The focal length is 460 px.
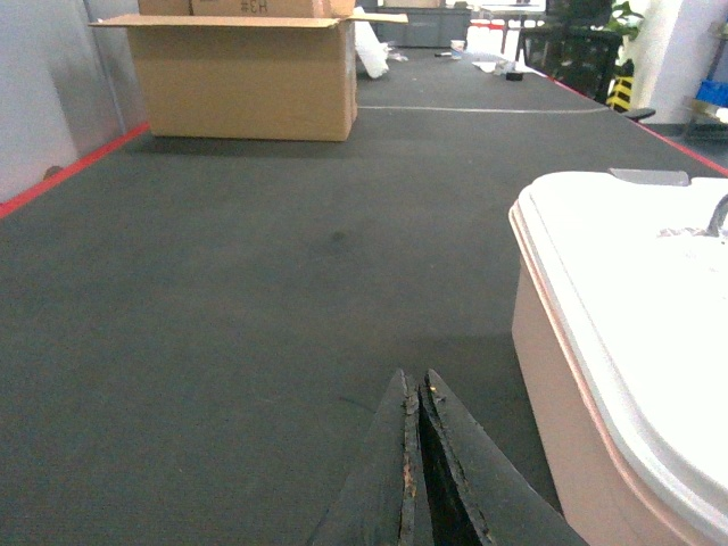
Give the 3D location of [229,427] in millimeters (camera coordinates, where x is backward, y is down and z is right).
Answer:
(-373, 118, -117)

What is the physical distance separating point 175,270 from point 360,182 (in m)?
0.38

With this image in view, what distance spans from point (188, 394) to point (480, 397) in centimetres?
25.6

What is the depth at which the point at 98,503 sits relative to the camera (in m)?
0.32

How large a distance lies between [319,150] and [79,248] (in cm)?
52.1

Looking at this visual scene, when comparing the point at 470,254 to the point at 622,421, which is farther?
the point at 470,254

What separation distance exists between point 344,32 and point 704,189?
77.0cm

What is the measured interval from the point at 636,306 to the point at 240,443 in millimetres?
294

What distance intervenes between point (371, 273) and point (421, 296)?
77mm

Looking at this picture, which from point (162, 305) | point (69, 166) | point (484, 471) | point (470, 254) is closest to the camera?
point (484, 471)

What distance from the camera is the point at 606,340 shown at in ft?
0.71

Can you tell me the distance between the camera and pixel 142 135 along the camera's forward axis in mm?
1064

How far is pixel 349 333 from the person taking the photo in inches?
18.67

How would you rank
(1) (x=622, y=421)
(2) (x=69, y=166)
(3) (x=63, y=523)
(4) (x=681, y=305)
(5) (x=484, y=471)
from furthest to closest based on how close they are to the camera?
(2) (x=69, y=166)
(3) (x=63, y=523)
(4) (x=681, y=305)
(1) (x=622, y=421)
(5) (x=484, y=471)

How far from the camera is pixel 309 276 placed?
56.7 cm

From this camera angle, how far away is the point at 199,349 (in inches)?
17.76

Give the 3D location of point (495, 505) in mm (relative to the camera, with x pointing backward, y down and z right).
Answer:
(-63, 31, 17)

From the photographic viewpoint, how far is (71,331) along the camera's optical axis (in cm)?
47.4

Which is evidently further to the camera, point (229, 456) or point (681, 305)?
point (229, 456)

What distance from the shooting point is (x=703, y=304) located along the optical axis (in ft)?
0.80

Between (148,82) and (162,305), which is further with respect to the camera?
(148,82)

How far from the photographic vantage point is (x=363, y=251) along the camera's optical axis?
62.2 cm

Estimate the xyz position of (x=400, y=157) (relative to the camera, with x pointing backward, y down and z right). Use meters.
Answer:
(-0.962, -0.264, 0.060)
